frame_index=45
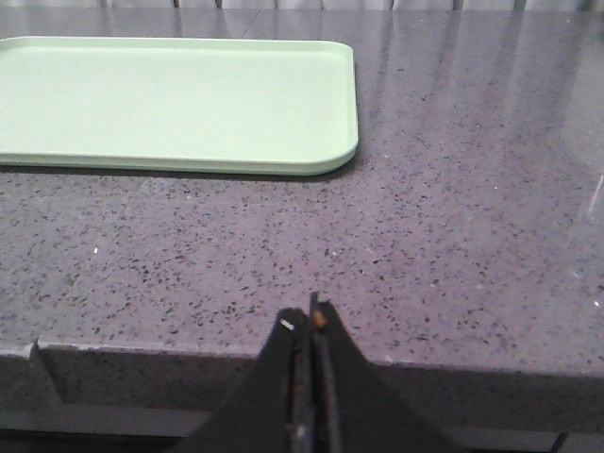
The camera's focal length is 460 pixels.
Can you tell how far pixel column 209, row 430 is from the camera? 6.6 cm
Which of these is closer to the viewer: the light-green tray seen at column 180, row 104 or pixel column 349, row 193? pixel column 349, row 193
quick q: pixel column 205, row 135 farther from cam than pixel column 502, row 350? yep
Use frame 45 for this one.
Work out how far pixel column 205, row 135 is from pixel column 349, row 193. 12.0 cm
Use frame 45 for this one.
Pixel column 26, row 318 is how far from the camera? 18.9 cm
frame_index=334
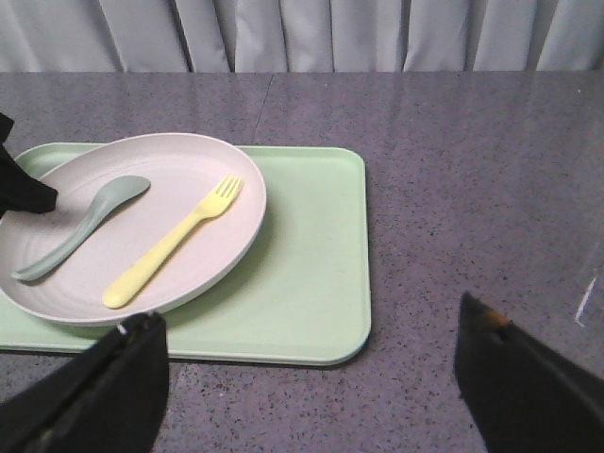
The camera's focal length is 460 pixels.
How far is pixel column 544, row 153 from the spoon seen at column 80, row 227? 47.5 cm
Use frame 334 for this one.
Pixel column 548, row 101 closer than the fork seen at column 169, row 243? nope
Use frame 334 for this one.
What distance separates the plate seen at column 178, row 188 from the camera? 46.7 cm
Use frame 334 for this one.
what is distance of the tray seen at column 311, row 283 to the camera 36.7 cm
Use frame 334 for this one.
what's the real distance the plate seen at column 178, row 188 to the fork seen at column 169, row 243 8.4 cm
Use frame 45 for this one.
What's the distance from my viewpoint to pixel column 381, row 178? 28.0 cm
